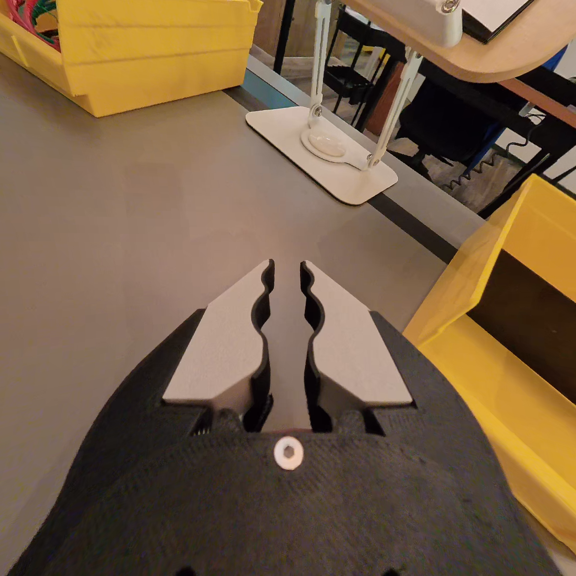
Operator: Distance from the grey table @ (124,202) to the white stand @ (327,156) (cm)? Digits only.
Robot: 27.7
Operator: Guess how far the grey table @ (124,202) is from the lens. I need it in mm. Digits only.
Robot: 221
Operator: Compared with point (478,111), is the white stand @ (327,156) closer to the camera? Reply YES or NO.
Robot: YES.
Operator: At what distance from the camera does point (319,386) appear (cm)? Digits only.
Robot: 7.1
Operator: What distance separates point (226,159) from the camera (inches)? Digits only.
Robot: 11.8
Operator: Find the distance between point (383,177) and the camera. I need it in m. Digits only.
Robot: 0.385
